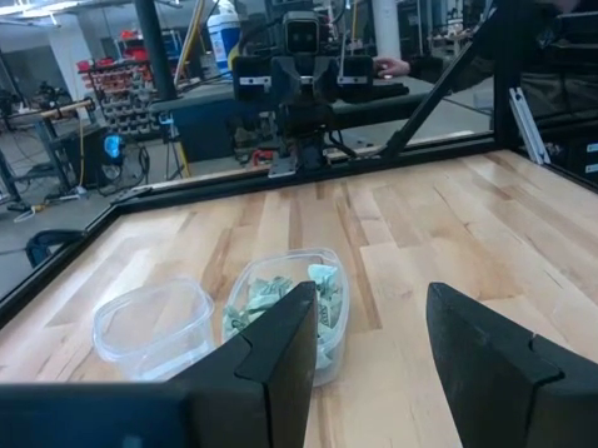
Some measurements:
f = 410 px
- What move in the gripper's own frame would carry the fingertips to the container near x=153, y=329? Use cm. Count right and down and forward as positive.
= -19.3, +17.5, +24.5
